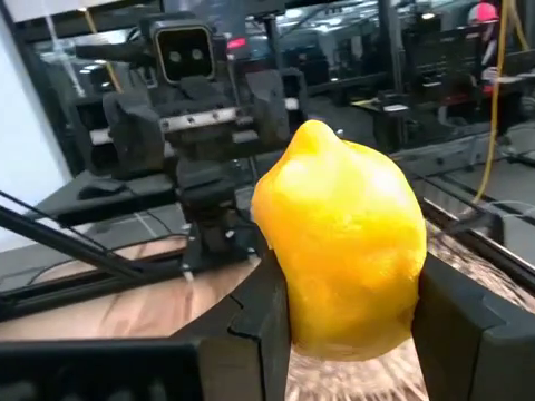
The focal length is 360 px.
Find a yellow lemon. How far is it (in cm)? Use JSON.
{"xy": [340, 251], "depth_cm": 8.5}
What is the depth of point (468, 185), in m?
2.790
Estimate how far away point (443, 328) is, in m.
0.073
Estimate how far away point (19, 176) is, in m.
2.910
